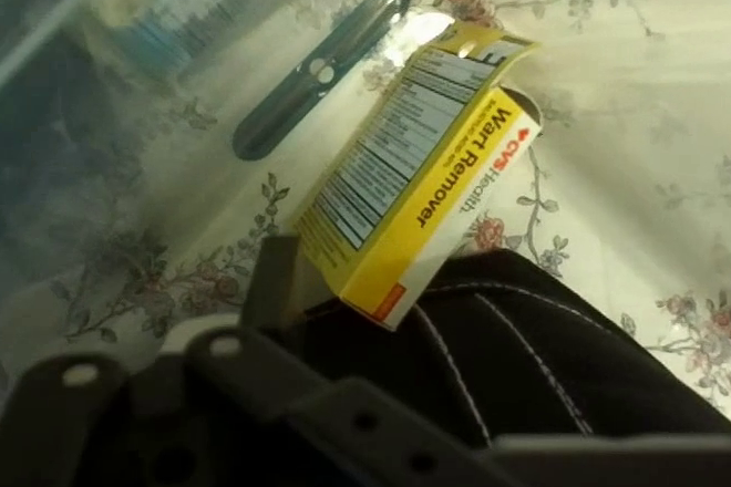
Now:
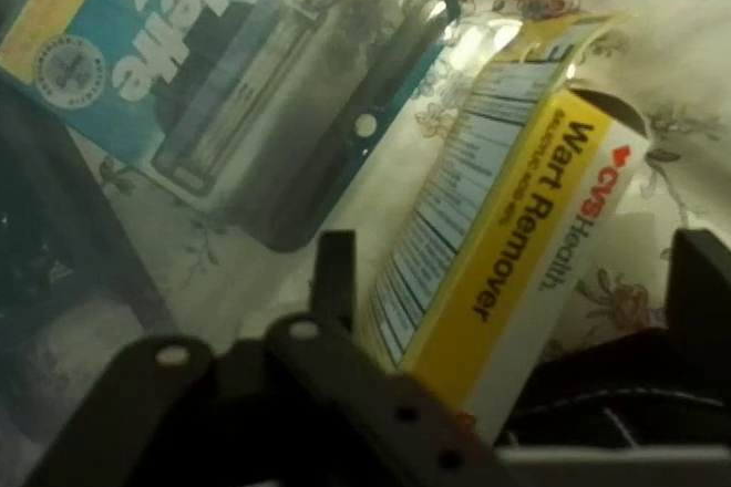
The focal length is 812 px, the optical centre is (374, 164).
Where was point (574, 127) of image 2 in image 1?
[499, 112]
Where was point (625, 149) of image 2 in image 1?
[525, 130]
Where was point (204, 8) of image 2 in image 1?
out of view
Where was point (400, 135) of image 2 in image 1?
[349, 85]
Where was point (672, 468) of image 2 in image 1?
on the gripper
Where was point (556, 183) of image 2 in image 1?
[482, 145]
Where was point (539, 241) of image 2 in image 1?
[464, 181]
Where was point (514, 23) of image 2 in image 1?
[446, 18]
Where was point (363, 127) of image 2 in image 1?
[323, 75]
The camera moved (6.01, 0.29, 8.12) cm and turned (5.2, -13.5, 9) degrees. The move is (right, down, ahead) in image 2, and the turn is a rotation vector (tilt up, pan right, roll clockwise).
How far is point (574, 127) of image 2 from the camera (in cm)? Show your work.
Match in image 1: (499, 112)
Lens distortion: small
With the camera's turn undone = (499, 112) rotated by (-5.2, 13.5, -9) degrees = (700, 149)
Parallax in x = 700 − 574 = 126 px
Pixels from centre = 700 − 374 = 326 px
Depth = (focal length × move right − pixels from centre × move ahead) / parallax = (812 × 6.01 − 326 × 8.12) / 126 = (4880.12 − 2647.12) / 126 = 2233 / 126 = 17.7 cm
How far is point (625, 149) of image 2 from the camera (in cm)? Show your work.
Match in image 1: (525, 130)
Lens distortion: small
With the camera's turn undone = (525, 130) rotated by (-5.2, 13.5, -9) degrees = (733, 163)
Parallax in x = 733 − 625 = 108 px
Pixels from centre = 733 − 374 = 359 px
Depth = (focal length × move right − pixels from centre × move ahead) / parallax = (812 × 6.01 − 359 × 8.12) / 108 = (4880.12 − 2915.08) / 108 = 1965.04 / 108 = 18.2 cm
